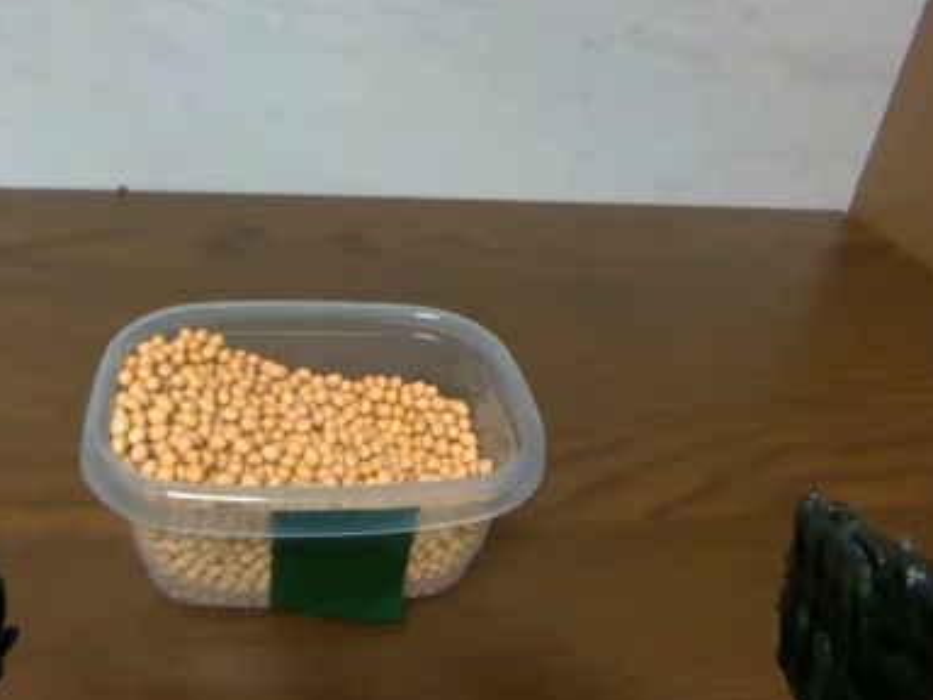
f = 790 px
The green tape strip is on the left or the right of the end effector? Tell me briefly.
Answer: Left, that's it.
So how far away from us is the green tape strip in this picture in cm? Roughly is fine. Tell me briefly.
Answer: Around 27 centimetres.
